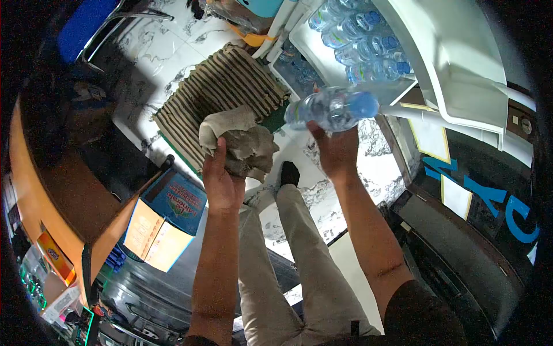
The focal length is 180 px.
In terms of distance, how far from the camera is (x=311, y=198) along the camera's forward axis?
106.2cm

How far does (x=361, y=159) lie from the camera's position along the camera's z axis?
1006 millimetres

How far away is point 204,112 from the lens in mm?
739

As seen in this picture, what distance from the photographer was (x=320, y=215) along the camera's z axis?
1.124 meters

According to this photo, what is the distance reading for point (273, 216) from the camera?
1074 mm

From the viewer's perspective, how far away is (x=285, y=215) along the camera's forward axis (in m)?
0.820

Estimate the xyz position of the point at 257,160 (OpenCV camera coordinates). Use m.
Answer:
(-0.033, -0.040, 0.334)

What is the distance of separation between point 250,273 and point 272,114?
0.702 meters

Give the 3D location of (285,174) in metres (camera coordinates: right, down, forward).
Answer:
(0.058, -0.037, 0.955)

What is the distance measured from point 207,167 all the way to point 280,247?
3.399 feet

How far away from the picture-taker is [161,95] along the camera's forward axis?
0.681m

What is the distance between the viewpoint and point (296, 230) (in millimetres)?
718

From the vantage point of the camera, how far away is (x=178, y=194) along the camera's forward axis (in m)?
0.732

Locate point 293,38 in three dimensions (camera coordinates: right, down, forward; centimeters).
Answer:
(4.5, -35.3, 33.1)
